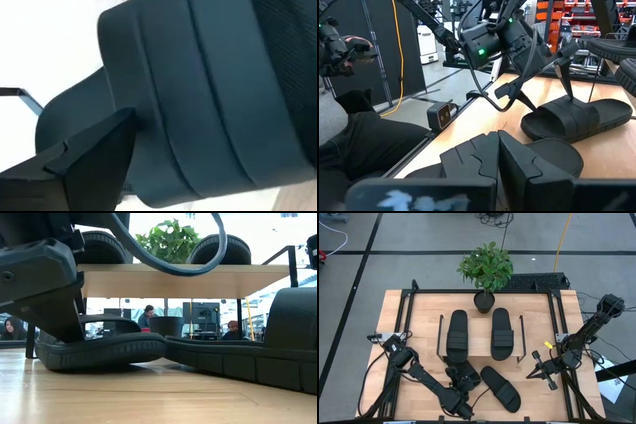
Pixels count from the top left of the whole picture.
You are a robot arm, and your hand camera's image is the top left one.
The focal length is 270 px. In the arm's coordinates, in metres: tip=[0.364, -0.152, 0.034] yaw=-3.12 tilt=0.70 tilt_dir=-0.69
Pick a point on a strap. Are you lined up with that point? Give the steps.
Strap: pixel (132, 96)
Spot straight below the gripper: (216, 115)
Gap right in the picture ≈ -0.033 m
Gap up in the picture ≈ 0.008 m
Picture right, in the arm's axes = (cos(yaw), sin(yaw)) = (cos(-3.12), sin(-3.12)) = (-1.000, -0.022)
Picture up, in the arm's axes = (-sin(yaw), cos(yaw)) = (0.022, -1.000)
Move = gap right × picture right + gap up × picture up = -0.033 × (-1.000, -0.022) + 0.008 × (0.022, -1.000) = (0.033, -0.007) m
New position = tip + move = (0.364, -0.152) + (0.033, -0.007) = (0.397, -0.159) m
Distance to move = √(0.033² + (-0.007)²) = 0.034 m
Lined up (within 0.02 m)? 0.034 ≥ 0.02, so no
